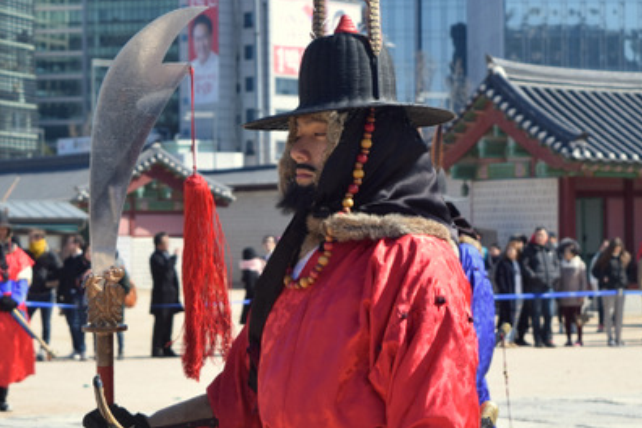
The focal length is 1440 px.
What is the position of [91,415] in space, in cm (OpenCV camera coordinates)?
(-60, 53, 382)

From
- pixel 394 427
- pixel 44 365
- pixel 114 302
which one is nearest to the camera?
pixel 394 427

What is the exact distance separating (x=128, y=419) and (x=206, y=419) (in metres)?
0.22

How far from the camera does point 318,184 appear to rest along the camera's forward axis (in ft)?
12.1

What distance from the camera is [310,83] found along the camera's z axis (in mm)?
3762

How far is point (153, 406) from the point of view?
1233cm

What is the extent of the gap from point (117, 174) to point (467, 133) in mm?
25097

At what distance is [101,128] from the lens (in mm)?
3894

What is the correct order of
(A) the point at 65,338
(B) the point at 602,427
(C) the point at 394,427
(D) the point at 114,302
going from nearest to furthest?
(C) the point at 394,427
(D) the point at 114,302
(B) the point at 602,427
(A) the point at 65,338

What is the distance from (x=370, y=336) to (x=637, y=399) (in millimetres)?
9915

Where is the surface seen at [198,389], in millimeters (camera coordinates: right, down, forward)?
(-1138, 1635, 13515)

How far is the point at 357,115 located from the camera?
144 inches

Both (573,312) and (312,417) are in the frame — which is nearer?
(312,417)

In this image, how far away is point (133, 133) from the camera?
12.9 feet

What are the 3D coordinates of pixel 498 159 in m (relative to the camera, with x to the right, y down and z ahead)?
(3.51, -1.07, 28.45)

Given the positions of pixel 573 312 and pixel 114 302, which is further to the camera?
pixel 573 312

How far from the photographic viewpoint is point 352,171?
3.62m

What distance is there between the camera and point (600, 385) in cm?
1452

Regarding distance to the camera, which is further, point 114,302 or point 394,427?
point 114,302

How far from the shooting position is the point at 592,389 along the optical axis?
14.0 metres

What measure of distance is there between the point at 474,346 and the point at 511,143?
981 inches

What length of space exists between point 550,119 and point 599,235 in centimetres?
250

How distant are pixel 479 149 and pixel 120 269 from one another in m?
25.0
